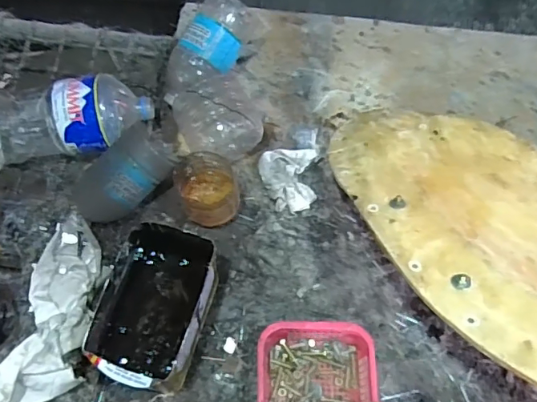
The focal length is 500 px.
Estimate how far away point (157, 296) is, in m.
0.539
